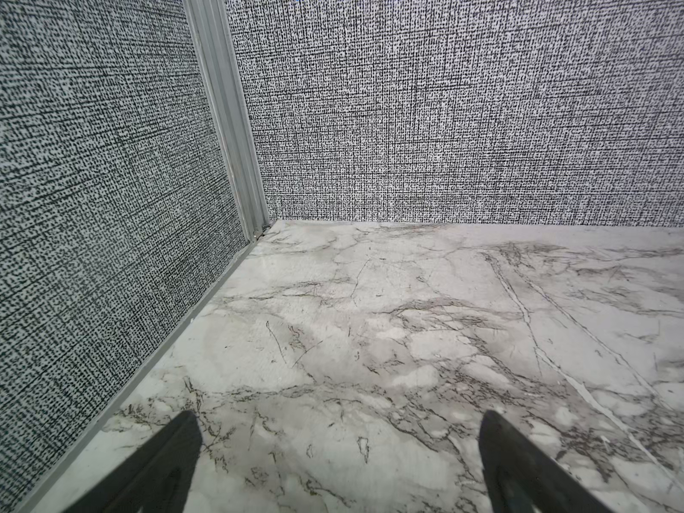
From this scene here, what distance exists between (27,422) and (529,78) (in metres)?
0.64

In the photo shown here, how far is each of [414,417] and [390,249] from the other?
0.764 feet

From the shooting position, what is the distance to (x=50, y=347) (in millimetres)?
248

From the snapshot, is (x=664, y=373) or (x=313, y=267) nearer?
(x=664, y=373)

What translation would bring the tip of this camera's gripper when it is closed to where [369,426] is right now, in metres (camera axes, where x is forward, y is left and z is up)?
(0.117, -0.023, -0.065)

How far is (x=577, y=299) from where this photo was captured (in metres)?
0.30

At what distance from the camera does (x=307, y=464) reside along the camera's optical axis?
19.1 centimetres

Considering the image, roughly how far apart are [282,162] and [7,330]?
0.40 m

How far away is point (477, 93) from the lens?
0.41 meters

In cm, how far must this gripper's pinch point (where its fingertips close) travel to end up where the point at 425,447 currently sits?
13.9

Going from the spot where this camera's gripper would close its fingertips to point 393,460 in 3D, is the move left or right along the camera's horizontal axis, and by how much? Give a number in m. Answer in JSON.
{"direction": "right", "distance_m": 0.038}

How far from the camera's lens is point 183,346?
0.28 meters

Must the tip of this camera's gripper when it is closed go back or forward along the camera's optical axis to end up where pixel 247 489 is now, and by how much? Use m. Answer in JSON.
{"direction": "forward", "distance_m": 0.088}

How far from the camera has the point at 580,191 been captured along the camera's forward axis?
441 mm

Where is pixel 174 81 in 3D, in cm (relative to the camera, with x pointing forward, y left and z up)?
(38.4, 22.7, 22.0)

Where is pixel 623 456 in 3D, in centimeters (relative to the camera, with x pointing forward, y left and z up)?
(18.5, -17.9, -12.0)

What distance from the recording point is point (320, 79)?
1.446 ft

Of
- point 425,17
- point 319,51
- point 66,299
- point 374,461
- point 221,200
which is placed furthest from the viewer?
point 221,200

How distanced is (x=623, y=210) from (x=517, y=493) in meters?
0.55

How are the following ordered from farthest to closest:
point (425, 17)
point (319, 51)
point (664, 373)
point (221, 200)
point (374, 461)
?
point (221, 200) > point (319, 51) > point (425, 17) > point (664, 373) > point (374, 461)

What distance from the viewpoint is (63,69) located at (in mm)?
261

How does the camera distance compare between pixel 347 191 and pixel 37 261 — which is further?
pixel 347 191

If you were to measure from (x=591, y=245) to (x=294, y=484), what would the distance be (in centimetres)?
43.6

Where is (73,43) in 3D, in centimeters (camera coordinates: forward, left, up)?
(26.8, 25.5, 18.8)

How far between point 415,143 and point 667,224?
38.1 cm

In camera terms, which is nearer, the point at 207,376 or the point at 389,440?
the point at 389,440

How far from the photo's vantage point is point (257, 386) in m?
0.24
